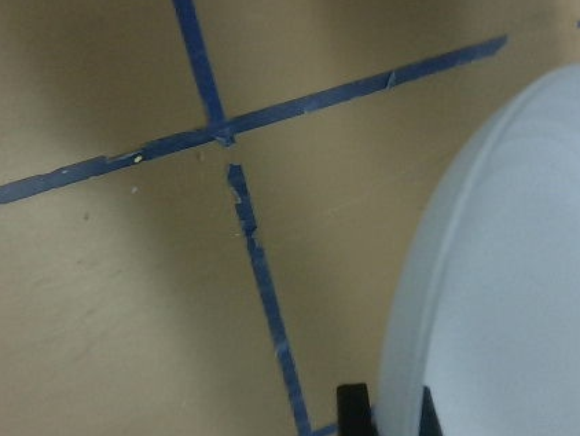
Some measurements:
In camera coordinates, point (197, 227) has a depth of 38.3cm.
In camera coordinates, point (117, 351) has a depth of 40.2cm.
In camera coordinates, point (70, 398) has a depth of 40.7cm.
